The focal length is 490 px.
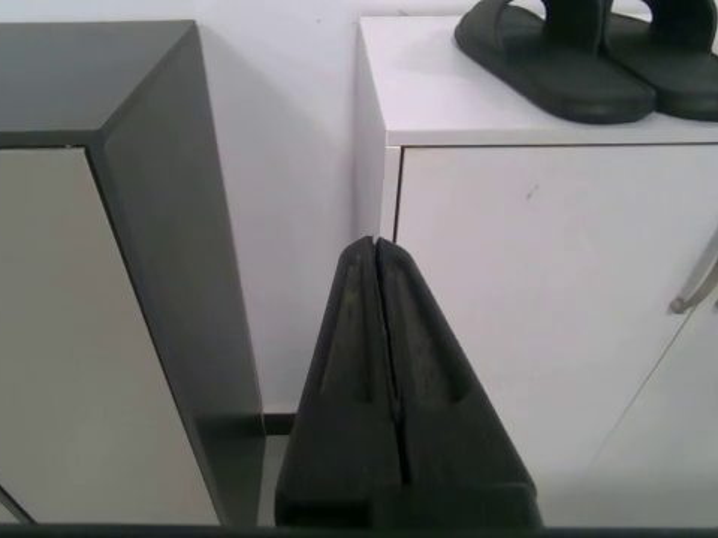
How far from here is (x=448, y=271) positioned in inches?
12.94

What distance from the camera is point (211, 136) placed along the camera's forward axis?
507 mm

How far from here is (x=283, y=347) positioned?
731 mm

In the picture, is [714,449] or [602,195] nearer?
[602,195]

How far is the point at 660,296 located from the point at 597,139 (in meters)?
0.148

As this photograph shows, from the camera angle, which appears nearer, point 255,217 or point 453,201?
point 453,201

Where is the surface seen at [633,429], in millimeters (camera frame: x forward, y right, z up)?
(466, 257, -151)

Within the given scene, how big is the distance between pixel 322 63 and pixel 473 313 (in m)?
0.290

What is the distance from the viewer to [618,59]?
12.18 inches

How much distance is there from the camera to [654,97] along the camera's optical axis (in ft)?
0.891

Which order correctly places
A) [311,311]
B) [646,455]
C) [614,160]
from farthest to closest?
1. [311,311]
2. [646,455]
3. [614,160]

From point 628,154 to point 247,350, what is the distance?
21.71 inches

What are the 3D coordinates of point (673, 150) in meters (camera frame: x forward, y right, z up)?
(0.279, 0.174, 0.066)

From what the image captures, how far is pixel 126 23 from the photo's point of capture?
1.433 feet

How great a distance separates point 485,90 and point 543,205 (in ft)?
0.265

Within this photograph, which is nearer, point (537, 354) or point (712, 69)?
point (712, 69)

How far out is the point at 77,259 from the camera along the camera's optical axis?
12.35 inches

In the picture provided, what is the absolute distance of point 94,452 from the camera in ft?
1.482

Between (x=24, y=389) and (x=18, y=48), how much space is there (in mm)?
277

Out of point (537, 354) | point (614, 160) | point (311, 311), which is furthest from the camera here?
point (311, 311)

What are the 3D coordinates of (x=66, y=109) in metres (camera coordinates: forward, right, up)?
(0.287, -0.177, 0.097)

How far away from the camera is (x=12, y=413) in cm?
40.8

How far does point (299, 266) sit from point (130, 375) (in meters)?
0.286
